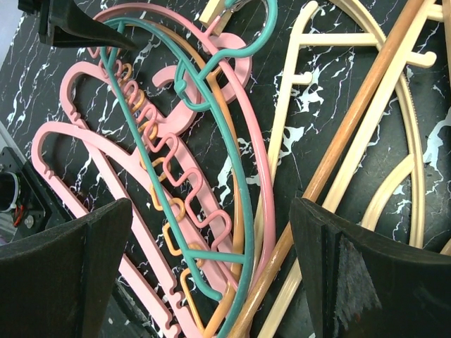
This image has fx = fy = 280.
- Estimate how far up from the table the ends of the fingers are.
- 10.2 centimeters
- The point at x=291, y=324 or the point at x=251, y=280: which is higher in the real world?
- The point at x=251, y=280
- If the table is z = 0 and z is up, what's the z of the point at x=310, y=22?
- 0.0 centimeters
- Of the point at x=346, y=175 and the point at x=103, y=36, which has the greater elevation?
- The point at x=103, y=36
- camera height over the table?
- 22.9 centimeters
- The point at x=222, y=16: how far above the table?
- 1.5 centimeters
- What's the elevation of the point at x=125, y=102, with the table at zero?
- 1.6 centimeters
